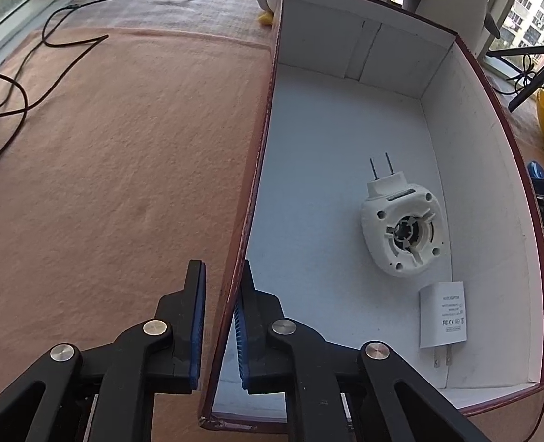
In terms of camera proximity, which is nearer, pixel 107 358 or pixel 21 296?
pixel 107 358

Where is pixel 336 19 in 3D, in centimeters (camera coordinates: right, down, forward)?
(7.0, -18.7, 23.8)

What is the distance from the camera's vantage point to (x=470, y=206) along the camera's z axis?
213 millimetres

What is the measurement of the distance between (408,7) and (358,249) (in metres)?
0.359

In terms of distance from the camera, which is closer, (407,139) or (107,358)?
(107,358)

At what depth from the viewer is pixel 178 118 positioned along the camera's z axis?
0.243 m

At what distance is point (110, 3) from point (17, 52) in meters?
0.162

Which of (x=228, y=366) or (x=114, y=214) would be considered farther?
(x=114, y=214)

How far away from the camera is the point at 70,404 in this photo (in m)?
0.050

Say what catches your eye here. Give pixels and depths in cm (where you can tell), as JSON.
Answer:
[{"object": "box", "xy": [485, 139]}, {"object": "adapter", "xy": [443, 316], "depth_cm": 18.6}]

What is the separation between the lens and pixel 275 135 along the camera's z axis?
249 mm

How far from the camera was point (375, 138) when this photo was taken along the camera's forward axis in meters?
0.270

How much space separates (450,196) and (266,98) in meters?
0.205

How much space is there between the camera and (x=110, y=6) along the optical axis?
0.318 meters

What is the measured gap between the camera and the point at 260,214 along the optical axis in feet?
0.712

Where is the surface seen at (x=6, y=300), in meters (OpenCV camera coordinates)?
(-0.190, 0.066, 0.154)

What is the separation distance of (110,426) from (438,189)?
0.973 ft

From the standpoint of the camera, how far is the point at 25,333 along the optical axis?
0.149 m
